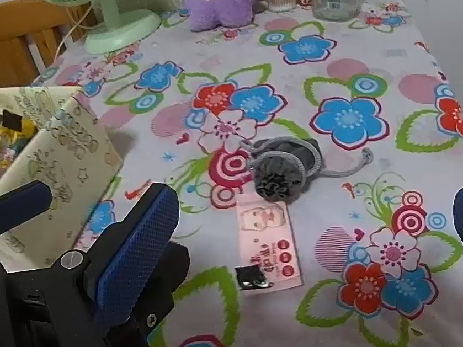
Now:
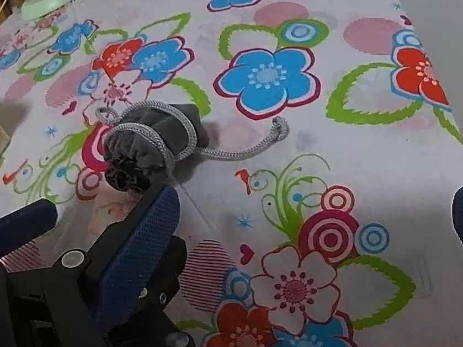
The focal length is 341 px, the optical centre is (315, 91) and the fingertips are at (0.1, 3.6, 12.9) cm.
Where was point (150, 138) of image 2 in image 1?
[293, 161]
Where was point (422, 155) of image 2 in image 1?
[461, 171]
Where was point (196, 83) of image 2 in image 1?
[295, 122]
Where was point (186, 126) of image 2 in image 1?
[314, 154]
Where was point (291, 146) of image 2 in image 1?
[376, 167]
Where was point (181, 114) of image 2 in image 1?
[311, 145]
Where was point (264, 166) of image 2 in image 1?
[361, 180]
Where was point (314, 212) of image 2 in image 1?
[398, 207]
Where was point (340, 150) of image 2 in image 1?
[409, 169]
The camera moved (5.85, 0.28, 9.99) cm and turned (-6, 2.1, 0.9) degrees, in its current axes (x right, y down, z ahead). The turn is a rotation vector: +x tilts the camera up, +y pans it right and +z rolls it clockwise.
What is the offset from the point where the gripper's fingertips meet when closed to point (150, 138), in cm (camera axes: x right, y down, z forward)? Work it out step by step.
In image 1: (293, 161)
Lens distortion: too large to triangulate
Estimated depth ≈ 15.5 cm
Right of the camera ≈ -8.3 cm
Down from the camera ≈ 2.4 cm
Offset = (right, down, depth) − fingertips = (-8.3, 2.4, 15.5) − (0.1, 3.6, 12.9) = (-8.4, -1.2, 2.6) cm
Between the fingers? no
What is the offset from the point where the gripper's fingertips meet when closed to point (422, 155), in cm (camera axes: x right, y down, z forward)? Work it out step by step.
In image 1: (461, 171)
Lens distortion: too large to triangulate
Estimated depth ≈ 18.8 cm
Right of the camera ≈ 6.2 cm
Down from the camera ≈ 3.7 cm
Offset = (right, down, depth) − fingertips = (6.2, 3.7, 18.8) − (0.1, 3.6, 12.9) = (6.1, 0.1, 5.9) cm
Between the fingers? no
